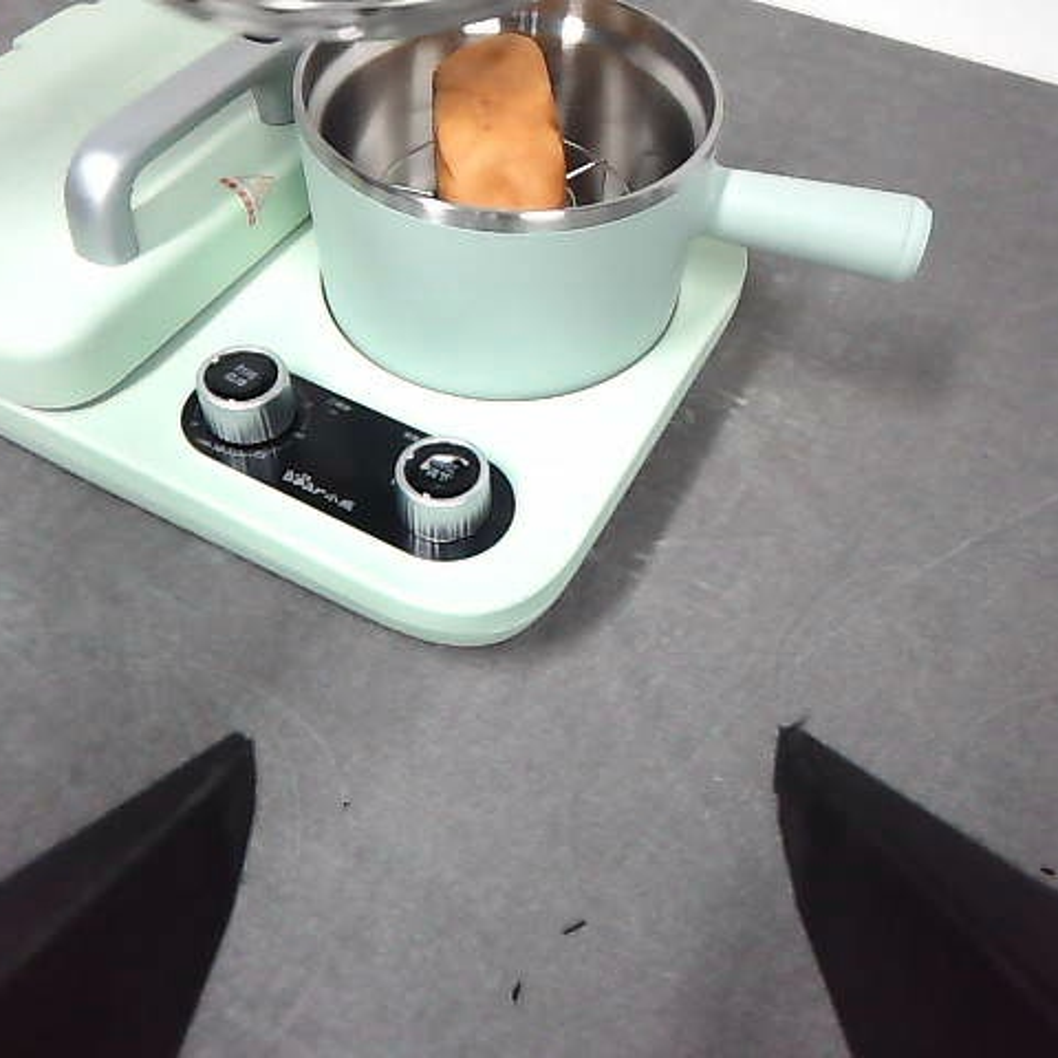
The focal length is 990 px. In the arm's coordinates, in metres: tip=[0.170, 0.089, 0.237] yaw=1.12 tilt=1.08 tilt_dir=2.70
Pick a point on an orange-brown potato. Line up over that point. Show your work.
Orange-brown potato: pixel (494, 122)
Spot straight below the gripper: below the image
Offset right in the image ≈ -0.008 m
Offset up in the image ≈ 0.285 m
Image right, in the arm's axes = (cos(yaw), sin(yaw)) = (cos(1.12), sin(1.12)) = (0.436, 0.900)
Image up, in the arm's axes = (-sin(yaw), cos(yaw)) = (-0.900, 0.436)
Move = offset right · image right + offset up · image up = -0.008 · (0.436, 0.900) + 0.285 · (-0.900, 0.436) = (-0.260, 0.117) m
Goal = tip + move = (0.170, 0.089) + (-0.260, 0.117) = (-0.090, 0.206) m
Length of the move = √((-0.260)² + 0.117²) = 0.285 m
Lined up before the move (within 0.02 m)? 0.285 ≥ 0.02, so no
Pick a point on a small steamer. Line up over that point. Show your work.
Small steamer: pixel (516, 265)
Spot straight below the gripper: below the image
Offset right in the image ≈ 0.000 m
Offset up in the image ≈ 0.228 m
Image right, in the arm's axes = (cos(yaw), sin(yaw)) = (cos(1.12), sin(1.12)) = (0.436, 0.900)
Image up, in the arm's axes = (-sin(yaw), cos(yaw)) = (-0.900, 0.436)
Move = offset right · image right + offset up · image up = 0.000 · (0.436, 0.900) + 0.228 · (-0.900, 0.436) = (-0.205, 0.099) m
Goal = tip + move = (0.170, 0.089) + (-0.205, 0.099) = (-0.035, 0.188) m
Length of the move = √((-0.205)² + 0.099²) = 0.228 m
Lined up before the move (within 0.02 m)? 0.228 ≥ 0.02, so no
